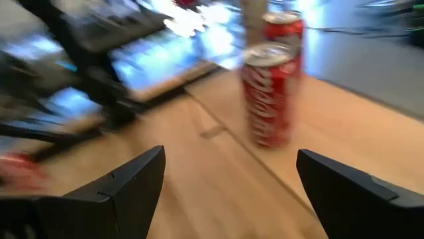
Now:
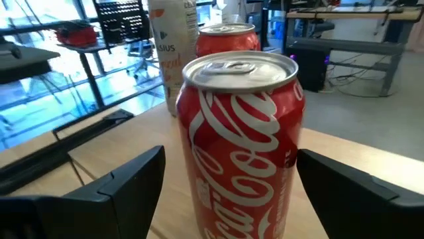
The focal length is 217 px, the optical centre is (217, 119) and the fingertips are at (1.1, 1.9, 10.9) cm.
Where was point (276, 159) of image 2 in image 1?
[273, 95]
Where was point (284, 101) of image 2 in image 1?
[276, 72]
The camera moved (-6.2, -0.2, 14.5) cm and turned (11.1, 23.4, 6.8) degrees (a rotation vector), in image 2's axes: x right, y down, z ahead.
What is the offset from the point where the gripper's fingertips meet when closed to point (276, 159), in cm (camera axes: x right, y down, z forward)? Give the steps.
Same point in image 1: (273, 95)
Lens distortion: small
Without the rotation = (273, 95) rotated by (-11.1, -23.4, -6.8) degrees = (182, 137)
Parallax in x = 182 − 276 = -94 px
Pixels from centre = 182 − 217 = -35 px
Depth = (focal length × move right − pixels from centre × move ahead) ÷ parallax = (217 × (-6.2) − (-35) × 14.5) ÷ (-94) = (-1345.4 − (-507.5)) ÷ (-94) = -837.9 ÷ (-94) = 8.9 cm
Right of the camera = (x − centre x) × depth ÷ focal length = (276 − 217) × 8.9 ÷ 217 = 2.4 cm
Down from the camera = (y − centre y) × depth ÷ focal length = (159 − 119) × 8.9 ÷ 217 = 1.6 cm
Offset = (right, down, depth) − fingertips = (2.4, 1.6, 8.9) − (1.1, 1.9, 10.9) = (1.3, -0.3, -2.0) cm
Between the fingers? yes
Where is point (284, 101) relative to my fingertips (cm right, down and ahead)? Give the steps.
Same point in image 1: (276, 72)
Lens distortion: small
Without the rotation = (276, 72) rotated by (-11.1, -23.4, -6.8) degrees = (182, 115)
Parallax in x = 182 − 284 = -102 px
Pixels from centre = 182 − 217 = -35 px
Depth = (focal length × move right − pixels from centre × move ahead) ÷ parallax = (217 × (-6.2) − (-35) × 14.5) ÷ (-102) = (-1345.4 − (-507.5)) ÷ (-102) = -837.9 ÷ (-102) = 8.2 cm
Right of the camera = (x − centre x) × depth ÷ focal length = (284 − 217) × 8.2 ÷ 217 = 2.5 cm
Down from the camera = (y − centre y) × depth ÷ focal length = (101 − 119) × 8.2 ÷ 217 = -0.7 cm
Offset = (right, down, depth) − fingertips = (2.5, -0.7, 8.2) − (1.1, 1.9, 10.9) = (1.4, -2.6, -2.7) cm
Between the fingers? no
